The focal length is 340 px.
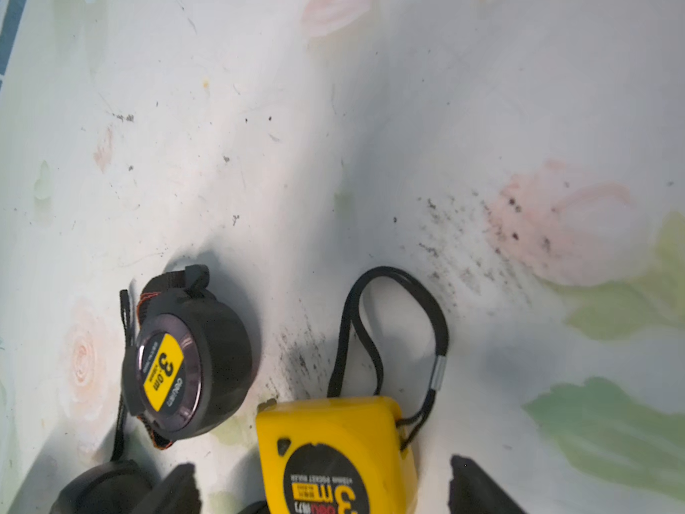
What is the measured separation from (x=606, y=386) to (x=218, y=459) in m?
0.175

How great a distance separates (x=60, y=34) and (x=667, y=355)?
1.425ft

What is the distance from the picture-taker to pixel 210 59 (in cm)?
19.7

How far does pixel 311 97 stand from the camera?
0.163 m

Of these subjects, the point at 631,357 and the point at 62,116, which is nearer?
the point at 631,357

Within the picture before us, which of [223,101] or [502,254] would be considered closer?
[502,254]

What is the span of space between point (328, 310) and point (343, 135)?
7.3 cm

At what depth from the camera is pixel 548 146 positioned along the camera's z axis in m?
0.119

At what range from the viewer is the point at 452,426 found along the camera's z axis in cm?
12.3

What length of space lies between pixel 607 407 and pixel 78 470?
334 millimetres

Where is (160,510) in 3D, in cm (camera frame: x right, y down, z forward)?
(-4.1, 5.3, 6.8)

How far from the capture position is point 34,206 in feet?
0.964

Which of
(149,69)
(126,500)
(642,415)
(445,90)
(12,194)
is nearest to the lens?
(642,415)

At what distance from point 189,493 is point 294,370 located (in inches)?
2.97

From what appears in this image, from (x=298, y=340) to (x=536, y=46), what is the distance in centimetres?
13.7

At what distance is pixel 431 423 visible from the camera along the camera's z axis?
0.416 feet

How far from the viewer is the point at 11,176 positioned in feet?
1.053

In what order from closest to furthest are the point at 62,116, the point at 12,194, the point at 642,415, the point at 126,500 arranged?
1. the point at 642,415
2. the point at 126,500
3. the point at 62,116
4. the point at 12,194

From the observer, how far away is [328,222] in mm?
154

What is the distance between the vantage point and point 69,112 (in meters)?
0.271

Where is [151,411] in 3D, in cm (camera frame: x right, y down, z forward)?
(-9.0, 6.7, 14.5)

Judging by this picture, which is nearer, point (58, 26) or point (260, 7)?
point (260, 7)

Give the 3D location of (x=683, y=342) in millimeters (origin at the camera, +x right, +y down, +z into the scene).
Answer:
(94, 23, 101)
